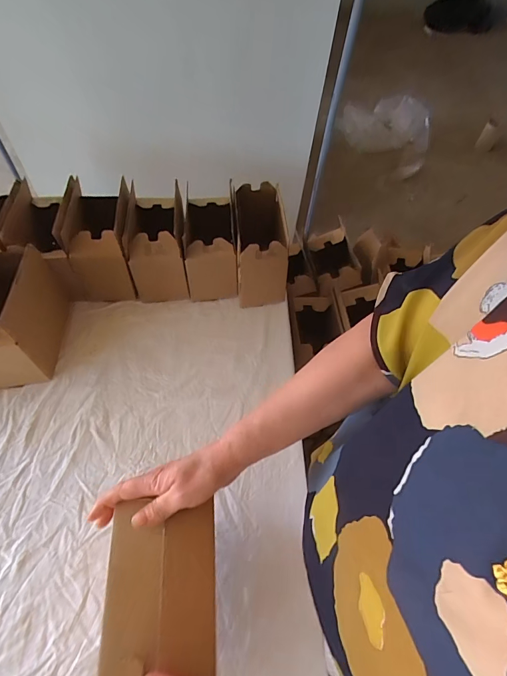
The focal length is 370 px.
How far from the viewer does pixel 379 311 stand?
1.245 feet

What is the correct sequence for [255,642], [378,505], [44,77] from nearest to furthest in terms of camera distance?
[378,505], [255,642], [44,77]

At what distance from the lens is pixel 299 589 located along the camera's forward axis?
1.805 ft

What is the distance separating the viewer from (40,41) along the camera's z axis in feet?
2.611

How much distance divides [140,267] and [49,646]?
0.614 m

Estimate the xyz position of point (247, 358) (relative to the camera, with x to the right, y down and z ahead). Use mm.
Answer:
(-12, 46, 788)

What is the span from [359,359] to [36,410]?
0.607m

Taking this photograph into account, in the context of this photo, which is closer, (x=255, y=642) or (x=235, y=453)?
(x=235, y=453)

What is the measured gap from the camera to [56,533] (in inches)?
22.46

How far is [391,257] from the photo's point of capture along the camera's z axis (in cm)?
116.5

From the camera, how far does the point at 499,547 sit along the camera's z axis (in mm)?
175

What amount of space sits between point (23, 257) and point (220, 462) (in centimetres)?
55.5

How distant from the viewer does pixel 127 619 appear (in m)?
0.341

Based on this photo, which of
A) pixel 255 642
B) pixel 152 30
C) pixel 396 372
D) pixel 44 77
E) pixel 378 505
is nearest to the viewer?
pixel 378 505

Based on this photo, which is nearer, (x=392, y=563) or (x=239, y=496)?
(x=392, y=563)

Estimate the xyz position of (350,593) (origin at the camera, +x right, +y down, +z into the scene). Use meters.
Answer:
(0.080, 0.209, 0.298)

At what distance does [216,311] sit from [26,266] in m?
0.375

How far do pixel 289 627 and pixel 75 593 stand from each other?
1.014 feet

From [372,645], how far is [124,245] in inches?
27.28

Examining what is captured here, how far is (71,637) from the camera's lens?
498mm

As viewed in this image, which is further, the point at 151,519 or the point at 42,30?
the point at 42,30

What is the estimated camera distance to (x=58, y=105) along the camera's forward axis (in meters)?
0.960

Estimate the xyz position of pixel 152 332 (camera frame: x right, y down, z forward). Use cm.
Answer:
(-21.9, -1.1, 80.8)
